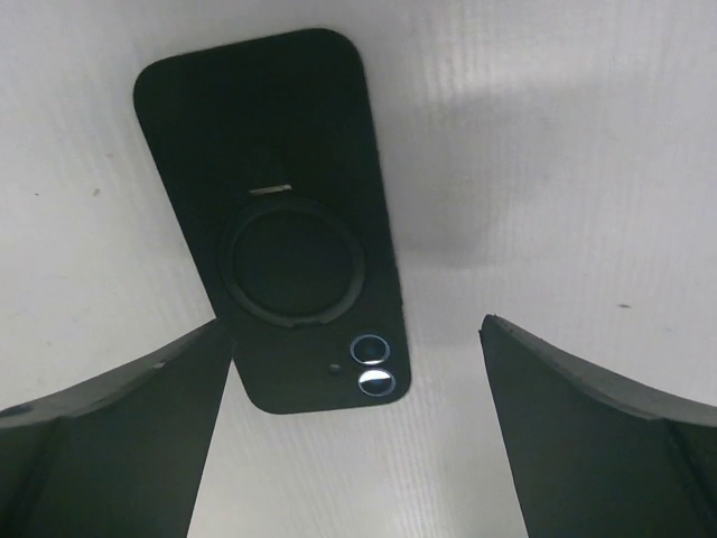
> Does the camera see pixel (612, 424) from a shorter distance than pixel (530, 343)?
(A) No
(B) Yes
B
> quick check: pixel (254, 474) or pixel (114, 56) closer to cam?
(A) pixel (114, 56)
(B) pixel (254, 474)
A
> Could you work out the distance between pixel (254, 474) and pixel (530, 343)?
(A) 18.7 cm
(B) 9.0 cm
A
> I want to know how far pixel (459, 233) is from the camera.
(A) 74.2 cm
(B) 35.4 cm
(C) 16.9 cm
C
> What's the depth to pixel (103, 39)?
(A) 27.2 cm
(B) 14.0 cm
B
